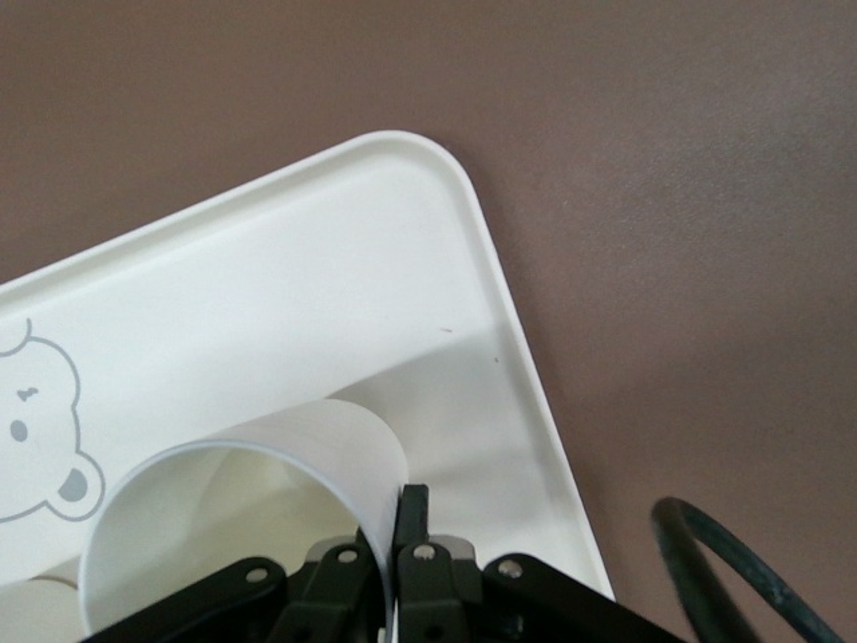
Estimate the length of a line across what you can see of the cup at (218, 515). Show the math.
True size ≈ 7.2 cm
Edges: (98, 516), (393, 515)
Size in pixels = √((393 - 98)² + (516 - 515)²) = 295 px
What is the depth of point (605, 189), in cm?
19.3
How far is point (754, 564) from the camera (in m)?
0.192
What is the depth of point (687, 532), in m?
0.146
